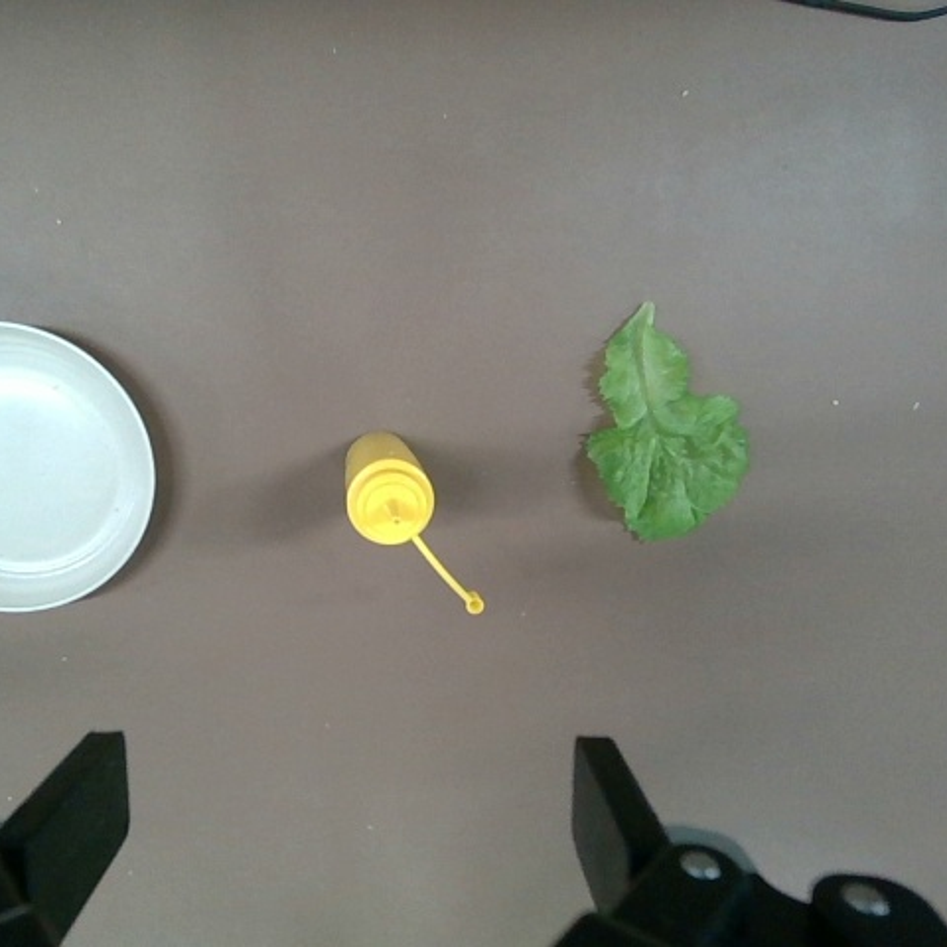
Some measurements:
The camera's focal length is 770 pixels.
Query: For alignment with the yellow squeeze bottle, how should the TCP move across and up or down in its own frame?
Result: 0.3 centimetres to the right, then 2.8 centimetres up
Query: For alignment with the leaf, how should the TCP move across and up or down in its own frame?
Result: 20.7 centimetres to the right, then 2.4 centimetres up
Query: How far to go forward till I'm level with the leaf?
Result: 39.5 centimetres
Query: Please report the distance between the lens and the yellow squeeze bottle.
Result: 40.5 centimetres
